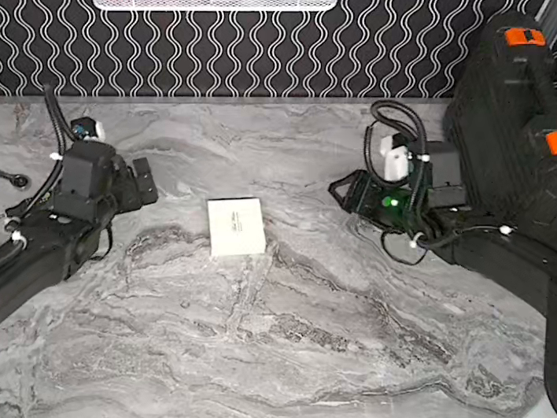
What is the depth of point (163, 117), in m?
1.21
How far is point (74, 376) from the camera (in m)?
0.88
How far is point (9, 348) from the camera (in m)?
0.90
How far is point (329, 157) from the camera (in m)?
1.16
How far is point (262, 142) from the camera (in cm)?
116.5
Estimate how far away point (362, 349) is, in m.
0.90
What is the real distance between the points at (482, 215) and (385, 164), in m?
0.20
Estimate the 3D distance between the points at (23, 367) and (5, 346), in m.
0.04
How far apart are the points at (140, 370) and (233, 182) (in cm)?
38.5
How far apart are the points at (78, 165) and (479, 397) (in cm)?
66.9
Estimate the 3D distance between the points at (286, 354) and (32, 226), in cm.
45.7
